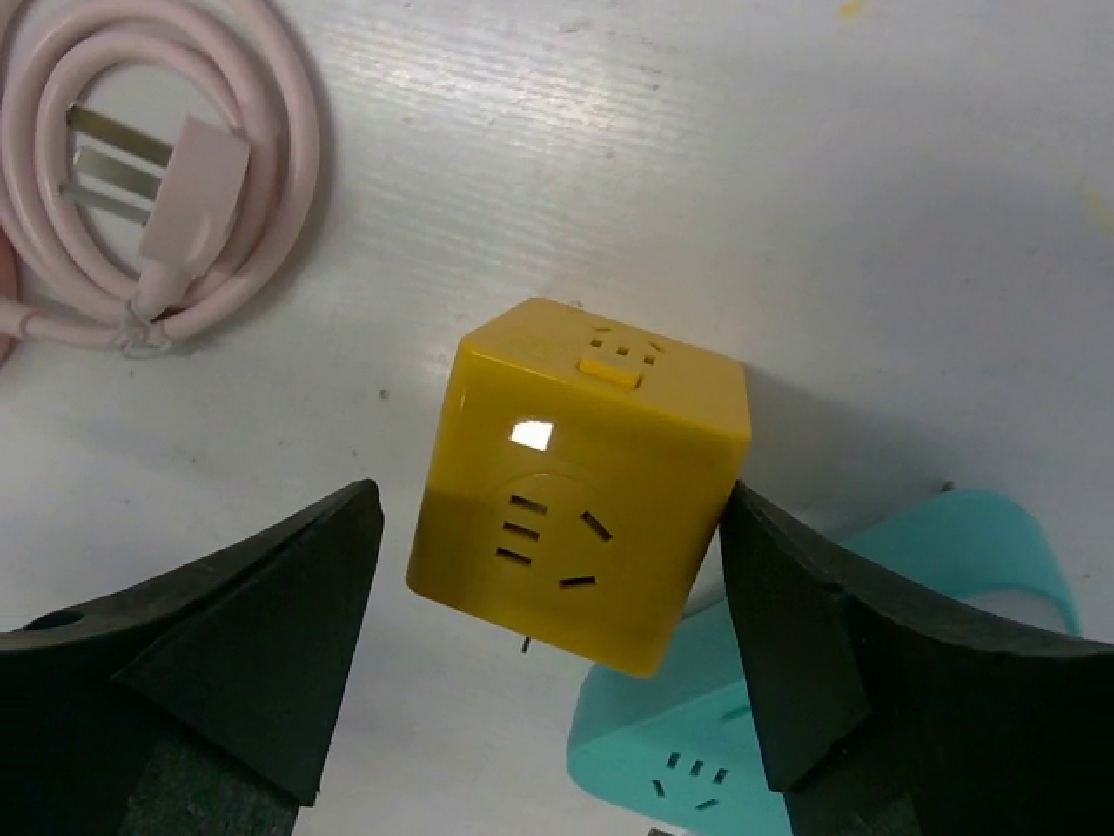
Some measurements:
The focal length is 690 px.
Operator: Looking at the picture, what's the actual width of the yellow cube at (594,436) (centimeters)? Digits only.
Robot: 5.6
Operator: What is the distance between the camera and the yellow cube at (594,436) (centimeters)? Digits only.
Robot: 12.7
